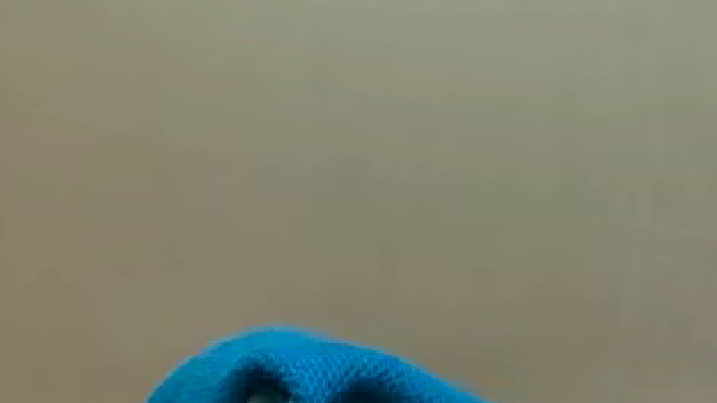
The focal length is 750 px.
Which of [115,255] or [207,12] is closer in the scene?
[207,12]

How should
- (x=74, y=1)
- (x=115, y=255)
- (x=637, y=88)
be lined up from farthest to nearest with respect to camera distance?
(x=115, y=255), (x=637, y=88), (x=74, y=1)

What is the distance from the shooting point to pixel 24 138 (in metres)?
0.645

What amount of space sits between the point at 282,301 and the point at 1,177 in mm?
289

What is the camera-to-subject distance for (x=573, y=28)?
603 millimetres

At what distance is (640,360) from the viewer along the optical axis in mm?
780

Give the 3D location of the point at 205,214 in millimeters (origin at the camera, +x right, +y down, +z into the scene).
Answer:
(-143, 11, 686)

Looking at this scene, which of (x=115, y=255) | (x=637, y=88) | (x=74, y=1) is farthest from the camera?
(x=115, y=255)

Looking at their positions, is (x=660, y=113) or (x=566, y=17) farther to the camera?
(x=660, y=113)

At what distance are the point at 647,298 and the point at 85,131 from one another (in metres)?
0.548

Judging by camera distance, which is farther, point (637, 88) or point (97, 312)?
point (97, 312)

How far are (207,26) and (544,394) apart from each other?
50.9 centimetres

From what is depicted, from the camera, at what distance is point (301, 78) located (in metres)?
0.620

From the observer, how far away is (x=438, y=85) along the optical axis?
0.626 m

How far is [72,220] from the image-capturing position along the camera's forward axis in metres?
0.688

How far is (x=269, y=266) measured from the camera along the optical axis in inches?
28.20

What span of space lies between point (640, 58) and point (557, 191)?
5.32 inches

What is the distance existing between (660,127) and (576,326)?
0.220 metres

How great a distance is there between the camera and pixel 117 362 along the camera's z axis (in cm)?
77.6

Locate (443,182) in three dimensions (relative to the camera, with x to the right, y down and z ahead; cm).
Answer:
(7.4, -1.8, 67.2)

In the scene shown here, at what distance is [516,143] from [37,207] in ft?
1.447

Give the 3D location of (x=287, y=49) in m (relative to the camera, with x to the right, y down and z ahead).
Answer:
(-0.059, -0.126, 0.606)

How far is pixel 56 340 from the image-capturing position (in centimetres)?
76.2
